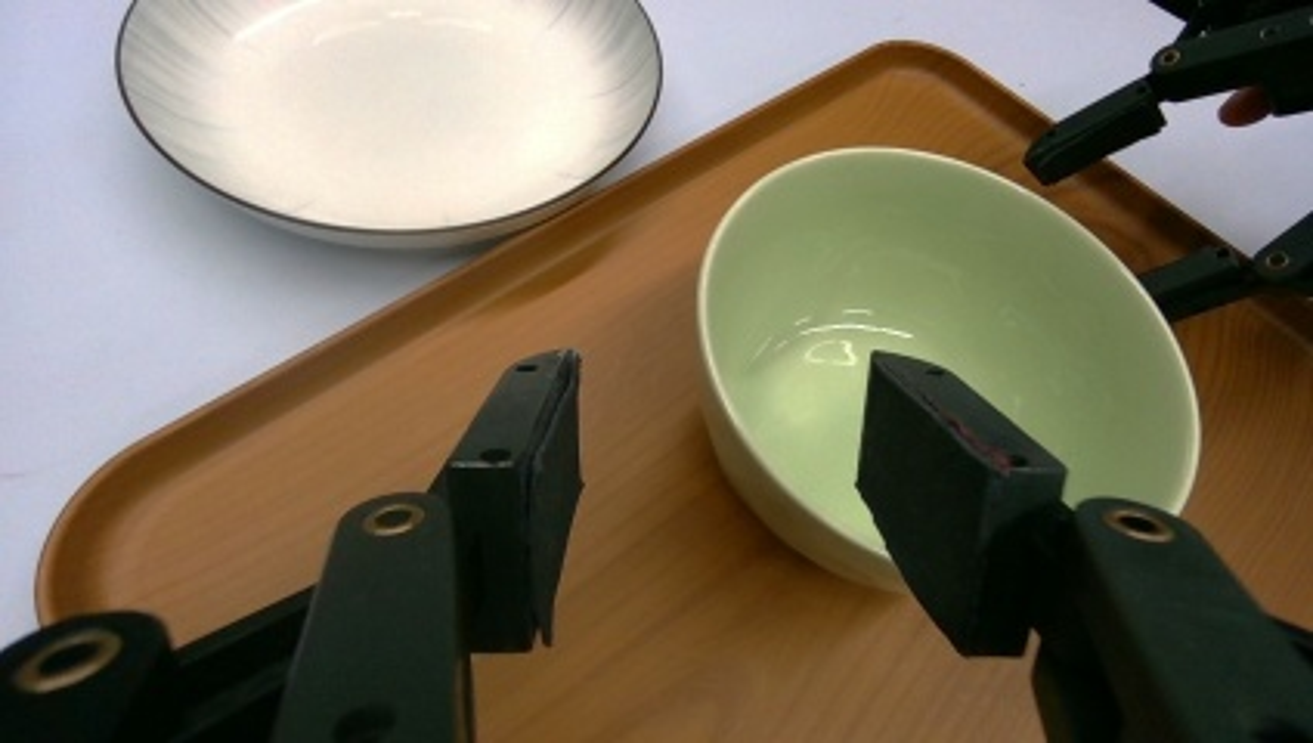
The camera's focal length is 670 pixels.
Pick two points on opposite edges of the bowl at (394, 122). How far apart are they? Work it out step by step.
True size ~ 16.0 cm
Edge pixels: (137, 123), (645, 123)
Apparent size = 645 - 137 = 508 px
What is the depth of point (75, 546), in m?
0.162
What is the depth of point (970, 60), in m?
0.338
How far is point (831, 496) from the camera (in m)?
0.205
